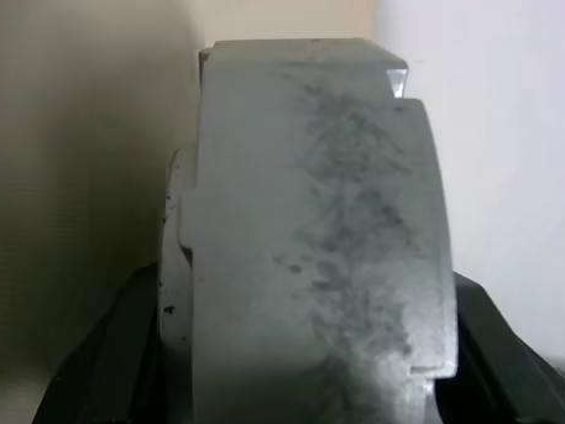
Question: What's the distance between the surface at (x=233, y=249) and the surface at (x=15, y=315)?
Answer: Around 4.1 cm, point to point.

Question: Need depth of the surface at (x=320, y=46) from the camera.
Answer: Around 8.0 cm.

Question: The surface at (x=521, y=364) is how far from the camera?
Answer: The depth is 6.7 cm.

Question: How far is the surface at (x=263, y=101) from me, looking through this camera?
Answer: The camera is 6.7 cm from the surface at (x=263, y=101).

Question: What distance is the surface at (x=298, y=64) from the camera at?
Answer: Depth: 7.2 cm.

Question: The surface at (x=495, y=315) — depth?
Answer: It's roughly 7.5 cm from the lens.

